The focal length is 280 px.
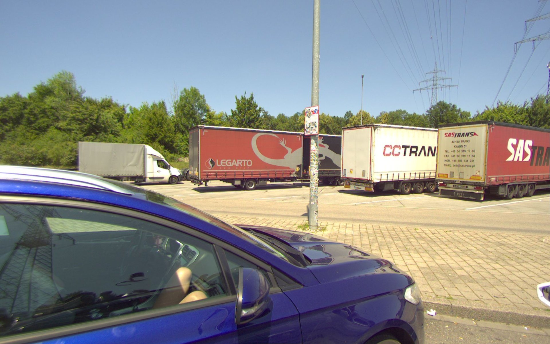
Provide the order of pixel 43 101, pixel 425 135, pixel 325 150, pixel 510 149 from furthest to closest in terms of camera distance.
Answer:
1. pixel 43 101
2. pixel 325 150
3. pixel 425 135
4. pixel 510 149

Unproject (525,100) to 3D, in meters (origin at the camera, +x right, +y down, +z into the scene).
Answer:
(32.11, -9.19, 36.49)

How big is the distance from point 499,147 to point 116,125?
153ft

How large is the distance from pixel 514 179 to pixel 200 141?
18501 millimetres

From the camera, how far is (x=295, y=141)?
68.3 ft

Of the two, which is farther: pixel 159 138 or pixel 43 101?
pixel 43 101

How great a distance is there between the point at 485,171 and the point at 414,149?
160 inches

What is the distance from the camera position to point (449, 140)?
51.5ft

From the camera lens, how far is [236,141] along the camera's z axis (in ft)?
60.5

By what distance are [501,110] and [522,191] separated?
1062 inches

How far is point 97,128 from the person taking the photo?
36855 millimetres

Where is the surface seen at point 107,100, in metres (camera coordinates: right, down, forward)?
(-26.61, -11.08, 44.24)

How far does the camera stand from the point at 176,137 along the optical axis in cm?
3838

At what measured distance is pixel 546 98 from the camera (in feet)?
121

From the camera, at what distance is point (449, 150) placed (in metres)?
15.7

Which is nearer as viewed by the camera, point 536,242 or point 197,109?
point 536,242

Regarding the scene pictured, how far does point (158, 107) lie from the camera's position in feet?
141

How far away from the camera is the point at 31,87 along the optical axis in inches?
1998

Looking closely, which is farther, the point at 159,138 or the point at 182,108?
the point at 182,108

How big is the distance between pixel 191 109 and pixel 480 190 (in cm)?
3491

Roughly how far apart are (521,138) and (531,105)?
27.7 meters

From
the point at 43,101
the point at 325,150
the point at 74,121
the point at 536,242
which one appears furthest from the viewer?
the point at 43,101

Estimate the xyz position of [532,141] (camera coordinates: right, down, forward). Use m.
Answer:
(15.55, -1.92, 17.14)
